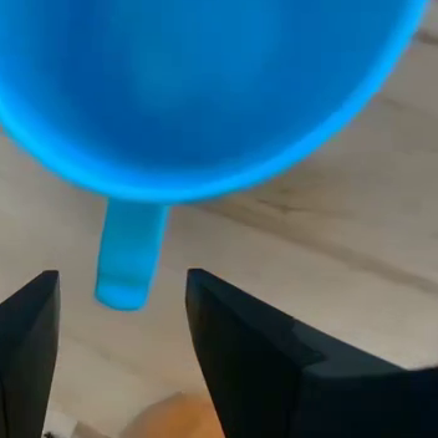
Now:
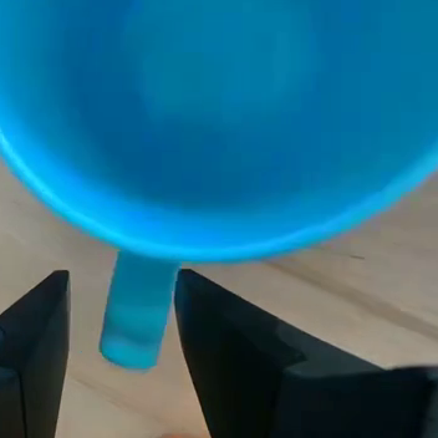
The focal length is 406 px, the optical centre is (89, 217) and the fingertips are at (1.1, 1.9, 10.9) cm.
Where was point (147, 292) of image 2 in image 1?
[136, 238]
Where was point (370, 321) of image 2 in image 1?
[361, 278]
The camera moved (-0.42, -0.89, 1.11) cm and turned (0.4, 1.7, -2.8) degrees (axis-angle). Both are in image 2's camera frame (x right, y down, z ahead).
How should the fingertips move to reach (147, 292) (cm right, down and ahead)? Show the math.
Same point in image 1: (136, 238)
Lens distortion: small
With the camera's turn undone = (136, 238) rotated by (-0.4, -1.7, 2.8) degrees = (123, 243)
Shift in y = 243 - 292 = -49 px
Pixels from centre = 243 - 217 = 26 px
Depth = (focal length * move down - pixels from centre * move ahead) / shift = (406 * (-0.89) - 26 * 1.11) / (-49) = (-361.34 - 28.86) / (-49) = -390.2 / (-49) = 8.0 cm
Right of the camera = (x - centre x) * depth / focal length = (147 - 89) * 8.0 / 406 = 1.1 cm
Down from the camera = (y - centre y) * depth / focal length = (292 - 217) * 8.0 / 406 = 1.5 cm
Offset = (right, down, depth) - fingertips = (1.1, 1.5, 8.0) - (1.1, 1.9, 10.9) = (0.0, -0.4, -2.9) cm
Would closing now pinch that exact spot? maybe
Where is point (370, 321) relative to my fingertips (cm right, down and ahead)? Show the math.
Same point in image 1: (361, 278)
Lens distortion: small
With the camera's turn undone = (361, 278) rotated by (-0.4, -1.7, 2.8) degrees = (341, 292)
Shift in x = 341 - 370 = -29 px
Pixels from centre = 341 - 89 = 252 px
Depth = (focal length * move right - pixels from centre * move ahead) / shift = (406 * (-0.42) - 252 * 1.11) / (-29) = (-170.52 - 279.72) / (-29) = -450.24 / (-29) = 15.5 cm
Right of the camera = (x - centre x) * depth / focal length = (370 - 89) * 15.5 / 406 = 10.7 cm
Down from the camera = (y - centre y) * depth / focal length = (321 - 217) * 15.5 / 406 = 4.0 cm
Offset = (right, down, depth) - fingertips = (10.7, 4.0, 15.5) - (1.1, 1.9, 10.9) = (9.6, 2.1, 4.6) cm
Would closing now pinch that exact spot? no
